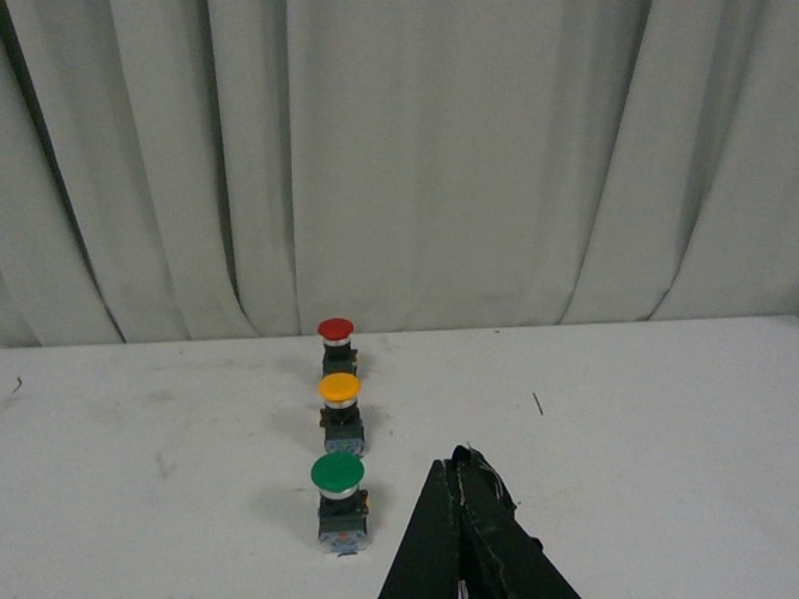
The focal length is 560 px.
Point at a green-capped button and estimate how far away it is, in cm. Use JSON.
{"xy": [336, 472], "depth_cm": 40.7}
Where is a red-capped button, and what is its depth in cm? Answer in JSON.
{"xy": [333, 330], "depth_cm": 58.3}
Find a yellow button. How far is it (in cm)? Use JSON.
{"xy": [340, 388], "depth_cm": 49.0}
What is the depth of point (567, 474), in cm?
50.2
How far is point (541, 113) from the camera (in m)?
0.55
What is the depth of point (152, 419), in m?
0.59
